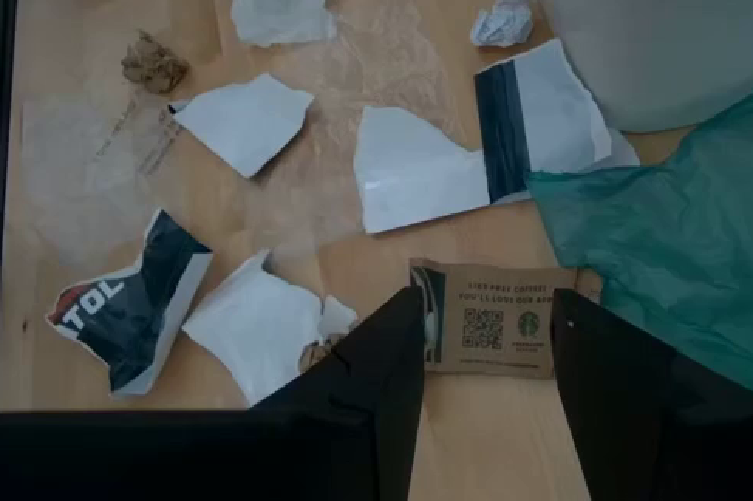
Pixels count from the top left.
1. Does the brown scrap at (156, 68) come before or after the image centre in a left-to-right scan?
before
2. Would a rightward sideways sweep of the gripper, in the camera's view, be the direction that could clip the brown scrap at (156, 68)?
no
